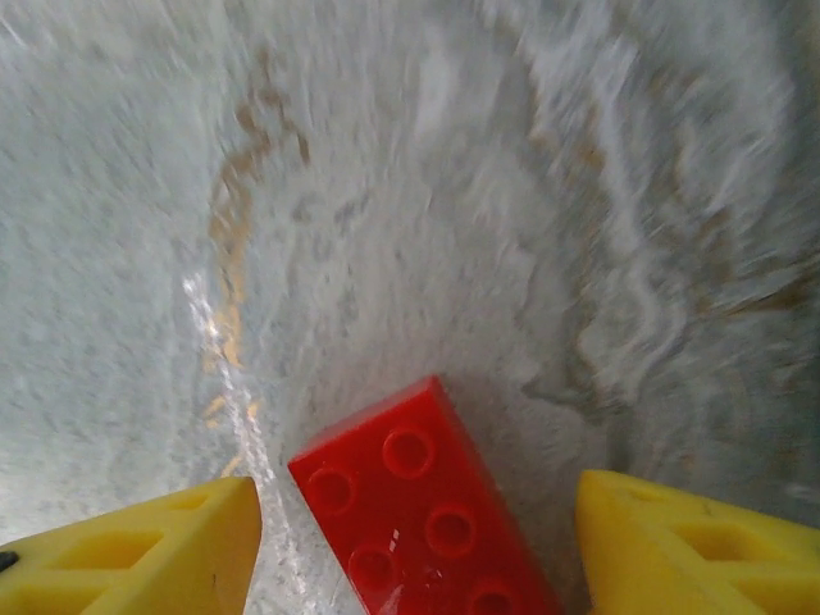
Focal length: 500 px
What's the distance between the gripper's fingertips and the held red lego seen at x=410, y=500, in inches? Number only.

0.2

